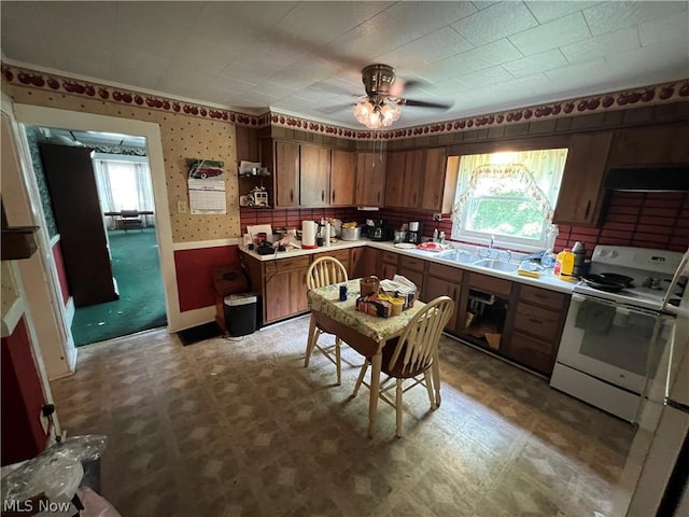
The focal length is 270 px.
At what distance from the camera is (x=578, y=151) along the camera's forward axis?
2.30 meters

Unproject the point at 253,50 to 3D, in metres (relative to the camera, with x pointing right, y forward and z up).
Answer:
(-0.57, 1.69, 1.30)

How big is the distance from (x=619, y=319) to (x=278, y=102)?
3.49 m

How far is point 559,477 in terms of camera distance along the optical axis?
5.21 ft

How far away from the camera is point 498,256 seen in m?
3.08

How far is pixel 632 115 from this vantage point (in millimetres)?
2033

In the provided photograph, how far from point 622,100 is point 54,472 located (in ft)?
12.6

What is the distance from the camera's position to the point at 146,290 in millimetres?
4109

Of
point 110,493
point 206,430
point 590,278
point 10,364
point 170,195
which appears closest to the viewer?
point 10,364

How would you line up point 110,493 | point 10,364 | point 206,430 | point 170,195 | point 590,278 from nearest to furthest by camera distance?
point 10,364, point 110,493, point 206,430, point 590,278, point 170,195

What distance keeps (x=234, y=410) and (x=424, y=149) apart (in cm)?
339

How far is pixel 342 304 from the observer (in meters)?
1.98

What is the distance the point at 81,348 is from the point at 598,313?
4550 mm

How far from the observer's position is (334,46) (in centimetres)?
161

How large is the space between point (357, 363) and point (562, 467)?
153 cm

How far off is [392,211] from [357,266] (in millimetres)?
1047

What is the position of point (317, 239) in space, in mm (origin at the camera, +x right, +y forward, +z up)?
(-355, 3512, 244)

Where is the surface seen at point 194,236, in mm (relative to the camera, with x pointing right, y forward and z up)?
(-1664, 3004, 244)

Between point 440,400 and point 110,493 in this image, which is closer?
point 110,493

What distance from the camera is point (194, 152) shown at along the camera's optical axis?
285 cm

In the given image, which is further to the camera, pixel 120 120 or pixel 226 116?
pixel 226 116

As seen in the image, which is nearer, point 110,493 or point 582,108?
point 110,493

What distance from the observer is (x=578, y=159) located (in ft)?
7.58
